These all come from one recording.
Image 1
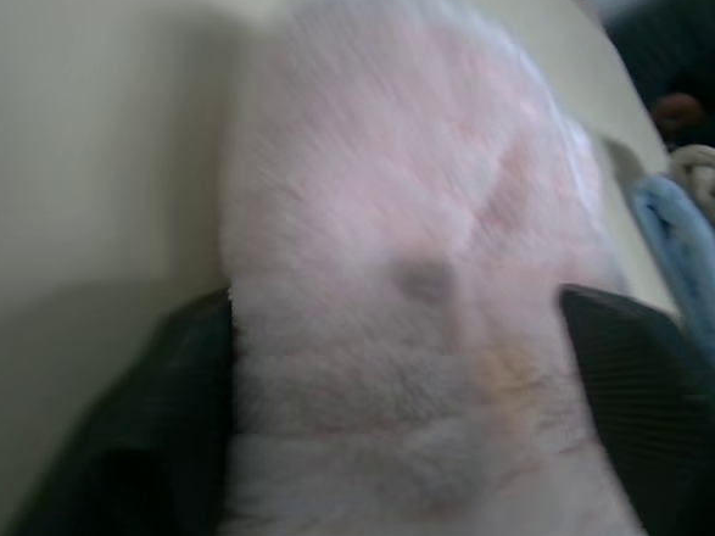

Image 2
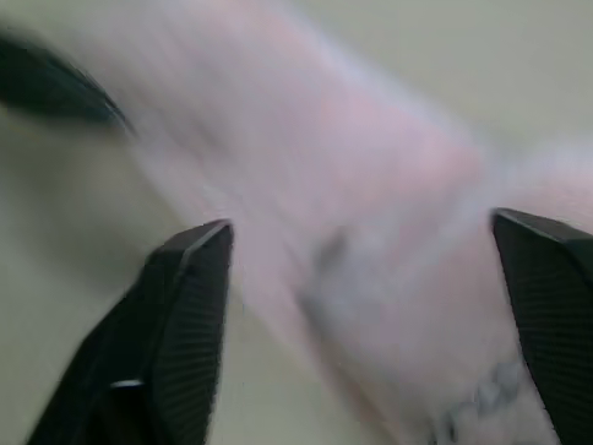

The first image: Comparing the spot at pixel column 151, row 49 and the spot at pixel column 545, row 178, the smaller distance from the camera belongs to the spot at pixel column 151, row 49.
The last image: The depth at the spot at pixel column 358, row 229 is 19 centimeters.
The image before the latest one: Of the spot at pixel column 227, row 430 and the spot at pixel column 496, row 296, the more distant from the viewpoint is the spot at pixel column 496, row 296.
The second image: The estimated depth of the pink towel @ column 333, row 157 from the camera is 21 centimeters.
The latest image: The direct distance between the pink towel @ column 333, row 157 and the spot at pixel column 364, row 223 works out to 4 centimeters.
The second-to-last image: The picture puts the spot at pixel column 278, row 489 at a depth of 7 centimeters.
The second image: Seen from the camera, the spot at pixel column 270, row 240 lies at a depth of 19 centimeters.
